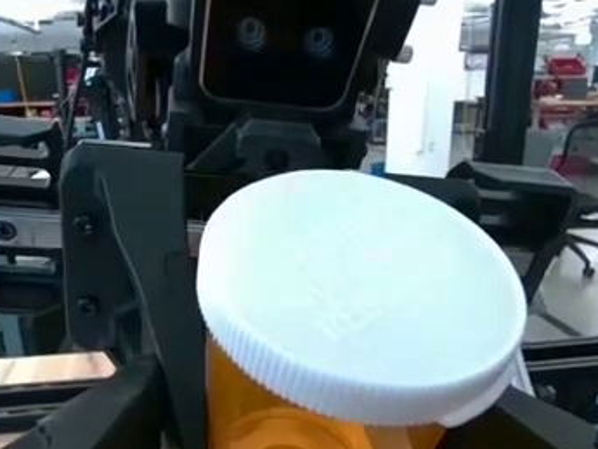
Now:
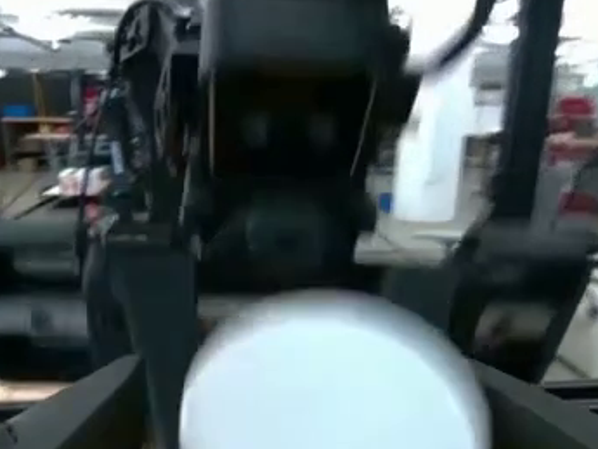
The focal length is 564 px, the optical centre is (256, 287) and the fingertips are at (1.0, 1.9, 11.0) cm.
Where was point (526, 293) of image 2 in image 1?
[510, 237]
